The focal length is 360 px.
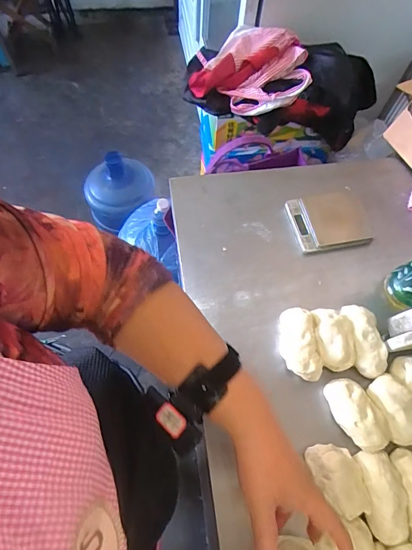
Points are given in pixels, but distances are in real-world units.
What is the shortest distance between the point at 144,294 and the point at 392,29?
1134 millimetres

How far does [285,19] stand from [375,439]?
103.6cm

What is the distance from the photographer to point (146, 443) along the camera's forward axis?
418mm

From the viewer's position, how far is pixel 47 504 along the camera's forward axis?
20.6cm

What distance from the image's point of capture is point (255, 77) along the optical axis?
0.857 meters

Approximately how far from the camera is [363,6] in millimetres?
935

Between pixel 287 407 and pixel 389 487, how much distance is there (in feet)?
0.463

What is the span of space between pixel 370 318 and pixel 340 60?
67.8cm

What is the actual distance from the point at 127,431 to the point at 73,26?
7.329 ft

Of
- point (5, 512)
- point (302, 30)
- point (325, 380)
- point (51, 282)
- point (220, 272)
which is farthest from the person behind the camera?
point (302, 30)

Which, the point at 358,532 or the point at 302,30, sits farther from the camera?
the point at 302,30

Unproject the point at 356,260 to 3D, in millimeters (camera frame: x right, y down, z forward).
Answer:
(253, -24, 606)

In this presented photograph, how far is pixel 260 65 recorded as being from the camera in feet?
2.872

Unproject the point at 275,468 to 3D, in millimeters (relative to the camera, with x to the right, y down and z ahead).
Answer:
(62, 170, 320)

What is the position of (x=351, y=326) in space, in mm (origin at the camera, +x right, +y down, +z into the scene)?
(208, 73, 518)

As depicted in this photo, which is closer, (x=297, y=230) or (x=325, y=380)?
(x=325, y=380)

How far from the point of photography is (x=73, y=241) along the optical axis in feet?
0.932

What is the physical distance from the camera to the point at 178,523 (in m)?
1.083

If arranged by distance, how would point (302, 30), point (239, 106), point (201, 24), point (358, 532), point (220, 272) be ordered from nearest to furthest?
point (358, 532)
point (220, 272)
point (239, 106)
point (302, 30)
point (201, 24)

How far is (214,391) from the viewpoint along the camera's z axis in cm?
32.6

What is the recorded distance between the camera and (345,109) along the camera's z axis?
93.3 centimetres

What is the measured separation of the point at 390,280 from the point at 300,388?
9.04 inches

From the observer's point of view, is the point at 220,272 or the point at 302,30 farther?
the point at 302,30
